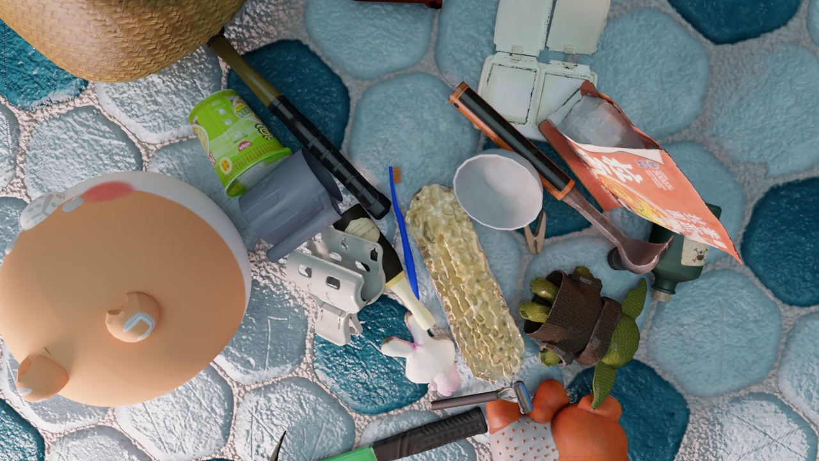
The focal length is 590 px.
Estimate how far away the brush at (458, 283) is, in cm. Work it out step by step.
Edge pixels: (422, 186), (505, 378)
True span parallel to the image plane ≈ 26.9 cm
Span in pixels = √((505 - 422)² + (378 - 186)²) = 209 px
Depth = focal length · true span / span in pixels = 590 · 26.9 / 209 = 75.9 cm
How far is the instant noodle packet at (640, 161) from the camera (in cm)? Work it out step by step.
Edge pixels: (575, 92), (741, 262)
True span parallel to the image plane ≈ 25.4 cm
Span in pixels = √((741 - 575)² + (262 - 92)²) = 238 px
Depth = focal length · true span / span in pixels = 590 · 25.4 / 238 = 63.0 cm
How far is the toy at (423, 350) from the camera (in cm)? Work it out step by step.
Edge pixels: (385, 338), (458, 388)
True span parallel to the image plane ≈ 11.7 cm
Span in pixels = √((458 - 385)² + (388 - 338)²) = 88 px
Depth = focal length · true span / span in pixels = 590 · 11.7 / 88 = 78.4 cm
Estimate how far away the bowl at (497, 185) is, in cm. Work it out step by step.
Edge pixels: (453, 188), (543, 188)
True span parallel to the image plane ≈ 10.5 cm
Span in pixels = 543 - 453 = 90 px
Depth = focal length · true span / span in pixels = 590 · 10.5 / 90 = 68.8 cm
